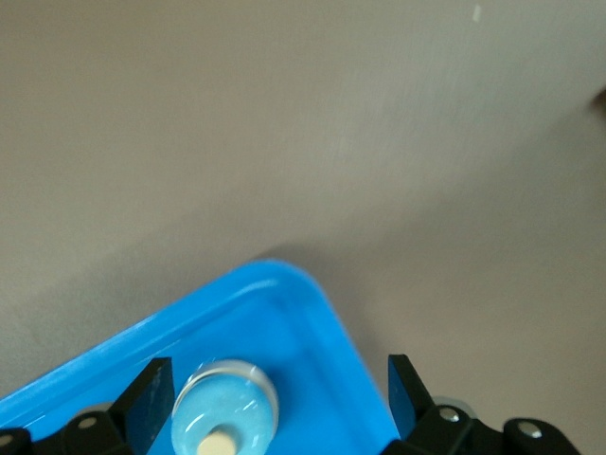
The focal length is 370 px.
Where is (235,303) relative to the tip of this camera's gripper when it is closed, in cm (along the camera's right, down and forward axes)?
(-3.0, -1.6, 4.8)

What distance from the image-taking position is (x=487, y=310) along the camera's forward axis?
0.245 metres

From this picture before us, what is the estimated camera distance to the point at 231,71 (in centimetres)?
22.7

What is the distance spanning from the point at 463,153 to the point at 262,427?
0.685 feet

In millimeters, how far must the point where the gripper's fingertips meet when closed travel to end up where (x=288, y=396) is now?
87

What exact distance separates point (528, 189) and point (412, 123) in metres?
0.091

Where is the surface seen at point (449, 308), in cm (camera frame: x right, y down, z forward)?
(9.6, 5.3, 24.3)

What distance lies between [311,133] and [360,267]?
0.301ft

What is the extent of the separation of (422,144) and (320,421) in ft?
0.631

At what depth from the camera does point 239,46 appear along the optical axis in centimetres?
22.7

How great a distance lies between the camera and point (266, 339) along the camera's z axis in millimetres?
233

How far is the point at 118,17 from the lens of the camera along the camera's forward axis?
0.221 metres

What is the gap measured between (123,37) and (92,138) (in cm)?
6.5

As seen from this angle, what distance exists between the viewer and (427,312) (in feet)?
0.795

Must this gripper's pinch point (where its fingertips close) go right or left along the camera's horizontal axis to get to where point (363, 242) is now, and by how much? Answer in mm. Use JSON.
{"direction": "right", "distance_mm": 48}

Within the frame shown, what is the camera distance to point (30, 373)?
226mm

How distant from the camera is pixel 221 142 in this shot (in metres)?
0.229

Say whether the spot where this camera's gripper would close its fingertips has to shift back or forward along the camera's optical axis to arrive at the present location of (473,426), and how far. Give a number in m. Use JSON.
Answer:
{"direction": "back", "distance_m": 0.063}

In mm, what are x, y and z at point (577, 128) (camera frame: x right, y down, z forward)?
(183, -67, 243)

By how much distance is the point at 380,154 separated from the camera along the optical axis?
0.236 metres

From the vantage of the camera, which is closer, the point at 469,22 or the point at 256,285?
the point at 256,285

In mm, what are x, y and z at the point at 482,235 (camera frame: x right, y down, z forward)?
(118, 4, 243)

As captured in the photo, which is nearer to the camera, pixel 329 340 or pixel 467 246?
pixel 329 340

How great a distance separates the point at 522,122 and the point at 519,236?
0.076 m
